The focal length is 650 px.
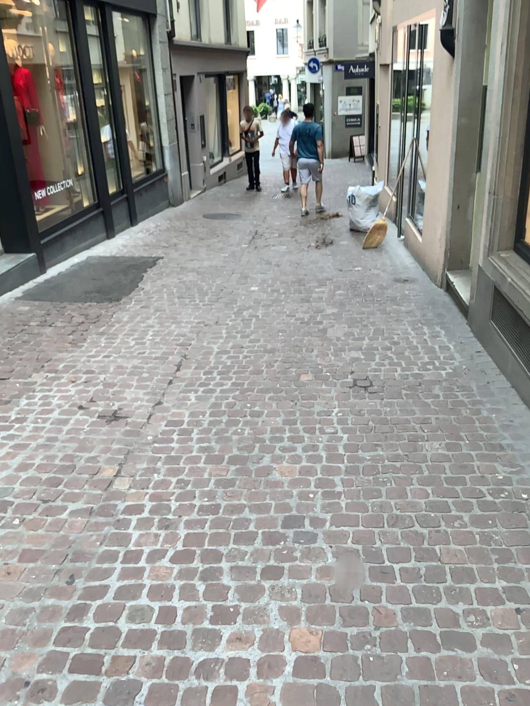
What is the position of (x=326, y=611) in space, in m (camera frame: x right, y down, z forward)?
(0.21, 0.87, 2.17)

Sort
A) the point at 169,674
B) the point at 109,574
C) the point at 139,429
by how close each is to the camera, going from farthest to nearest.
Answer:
the point at 139,429
the point at 109,574
the point at 169,674

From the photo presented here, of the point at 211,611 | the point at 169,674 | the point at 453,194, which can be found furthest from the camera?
the point at 453,194

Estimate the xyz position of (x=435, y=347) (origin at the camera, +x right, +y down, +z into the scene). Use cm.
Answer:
(121, -3, 456)

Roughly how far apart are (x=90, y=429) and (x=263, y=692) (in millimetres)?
2027

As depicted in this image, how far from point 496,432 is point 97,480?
2.00m

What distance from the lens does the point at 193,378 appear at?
4.24m

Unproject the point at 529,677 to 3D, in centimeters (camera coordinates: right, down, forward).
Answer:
(77, 94, 187)

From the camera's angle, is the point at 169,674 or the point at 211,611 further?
the point at 211,611

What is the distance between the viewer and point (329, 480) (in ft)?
9.73

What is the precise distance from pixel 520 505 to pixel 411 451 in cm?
64

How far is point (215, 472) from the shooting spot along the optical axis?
3105 millimetres

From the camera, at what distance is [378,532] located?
2.56m

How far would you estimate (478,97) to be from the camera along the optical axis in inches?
173

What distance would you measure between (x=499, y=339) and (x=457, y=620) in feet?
7.07

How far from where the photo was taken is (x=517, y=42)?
390cm

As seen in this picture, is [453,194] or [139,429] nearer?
[139,429]

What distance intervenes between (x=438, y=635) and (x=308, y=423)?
162cm

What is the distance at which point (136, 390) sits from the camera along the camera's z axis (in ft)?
13.4

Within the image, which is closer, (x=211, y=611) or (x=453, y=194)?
(x=211, y=611)

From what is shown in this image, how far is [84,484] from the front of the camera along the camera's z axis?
3.04 meters

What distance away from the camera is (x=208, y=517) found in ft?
9.00

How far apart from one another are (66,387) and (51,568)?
1851mm
